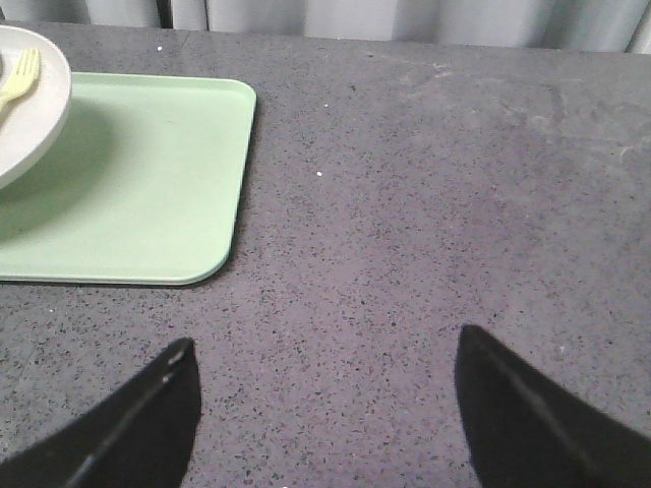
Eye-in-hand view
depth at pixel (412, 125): 51.2 cm.
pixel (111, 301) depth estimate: 35.2 cm.
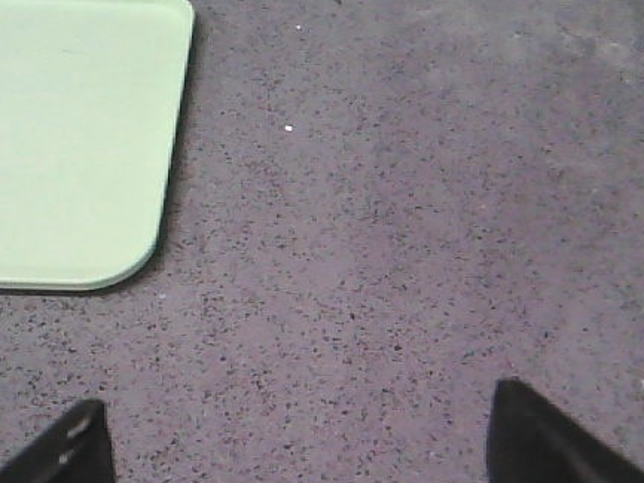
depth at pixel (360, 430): 32.0 cm.
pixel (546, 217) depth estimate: 41.4 cm.
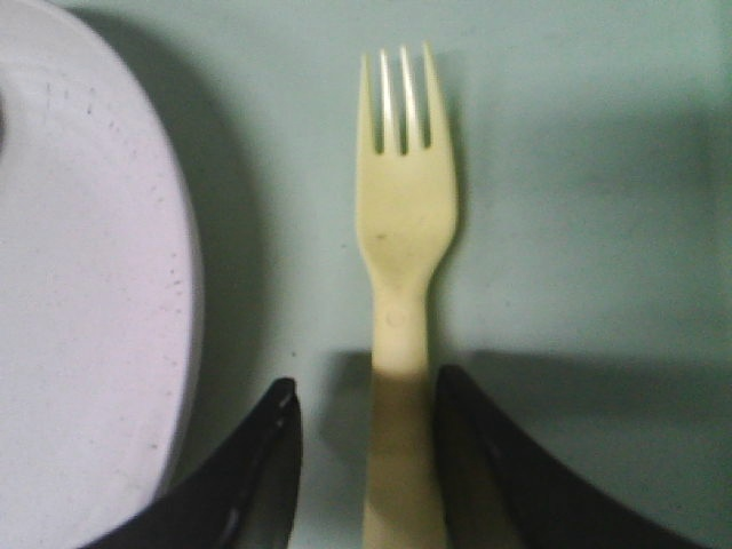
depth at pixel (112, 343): 15.4 cm.
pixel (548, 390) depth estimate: 12.4 cm.
